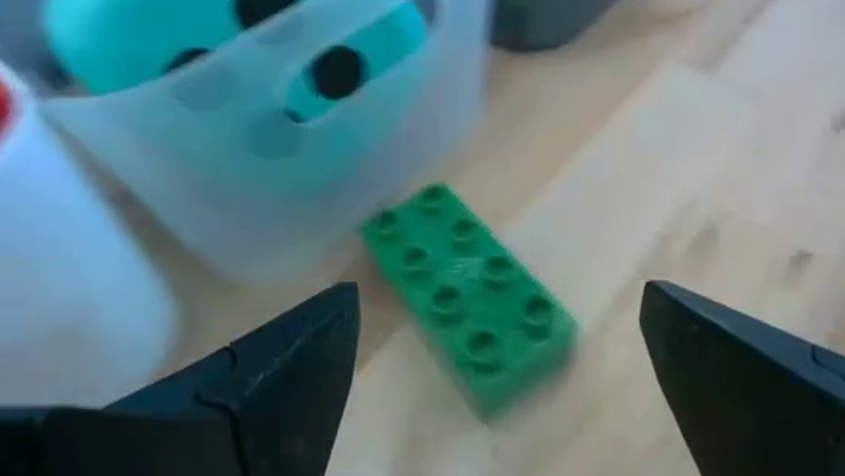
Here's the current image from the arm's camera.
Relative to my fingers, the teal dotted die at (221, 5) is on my left.
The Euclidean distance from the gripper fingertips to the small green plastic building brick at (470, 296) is 23 millimeters.
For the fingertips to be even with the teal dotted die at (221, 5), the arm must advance 33 millimeters.
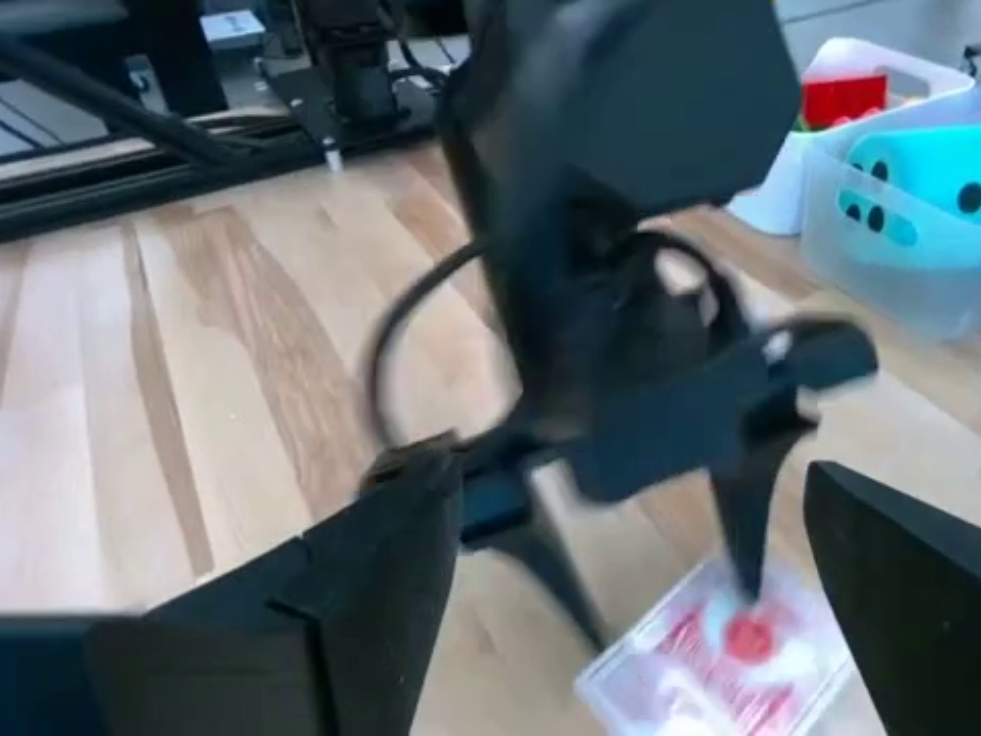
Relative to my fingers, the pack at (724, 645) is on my right.
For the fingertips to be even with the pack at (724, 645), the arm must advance 112 millimeters.
